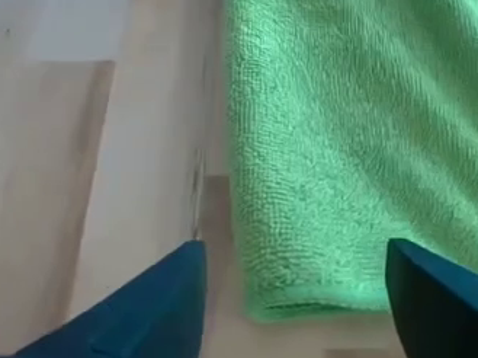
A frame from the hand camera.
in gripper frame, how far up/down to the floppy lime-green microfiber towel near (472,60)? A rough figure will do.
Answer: up 32 millimetres
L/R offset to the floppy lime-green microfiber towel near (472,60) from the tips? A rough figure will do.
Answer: right 85 millimetres
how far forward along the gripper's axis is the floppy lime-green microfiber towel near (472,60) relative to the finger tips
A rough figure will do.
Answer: 113 millimetres
